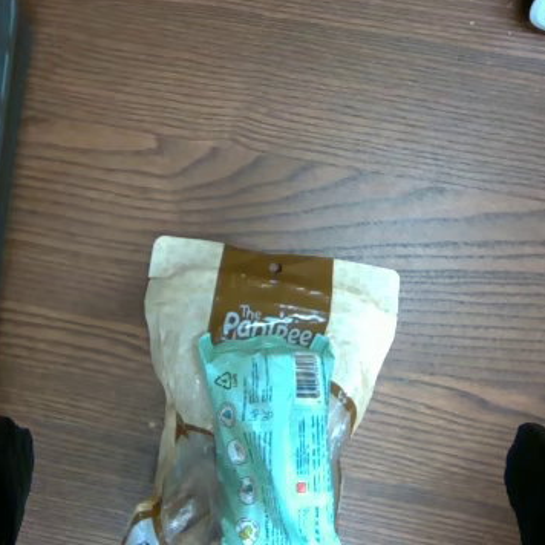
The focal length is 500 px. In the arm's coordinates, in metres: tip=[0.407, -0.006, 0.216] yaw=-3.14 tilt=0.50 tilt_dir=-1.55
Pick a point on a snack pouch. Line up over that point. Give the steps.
Snack pouch: pixel (277, 306)
Going straight down, the gripper lands at: (263, 344)
Gap right in the picture ~ 0.008 m
Gap up in the picture ~ 0.020 m
Picture right, in the arm's axes = (cos(yaw), sin(yaw)) = (cos(-3.14), sin(-3.14)) = (-1.000, -0.002)
Picture up, in the arm's axes = (-sin(yaw), cos(yaw)) = (0.002, -1.000)
Move = gap right * picture right + gap up * picture up = 0.008 * (-1.000, -0.002) + 0.020 * (0.002, -1.000) = (-0.008, -0.020) m
Goal = tip + move = (0.407, -0.006) + (-0.008, -0.020) = (0.399, -0.026) m
Length of the move = sqrt((-0.008)**2 + (-0.020)**2) = 0.022 m
Lined up before moving (within 0.02 m)? 0.022 >= 0.02, so no
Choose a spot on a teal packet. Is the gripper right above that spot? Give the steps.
Teal packet: pixel (270, 375)
Going straight down, the gripper lands at: (263, 344)
Gap right in the picture ~ 0.004 m
Gap up in the picture ~ -0.016 m
Picture right, in the arm's axes = (cos(yaw), sin(yaw)) = (cos(-3.14), sin(-3.14)) = (-1.000, -0.002)
Picture up, in the arm's axes = (-sin(yaw), cos(yaw)) = (0.002, -1.000)
Move = gap right * picture right + gap up * picture up = 0.004 * (-1.000, -0.002) + (-0.016) * (0.002, -1.000) = (-0.004, 0.016) m
Goal = tip + move = (0.407, -0.006) + (-0.004, 0.016) = (0.403, 0.010) m
Length of the move = sqrt((-0.004)**2 + 0.016**2) = 0.016 m
Lined up (within 0.02 m)? 0.016 < 0.02, so yes
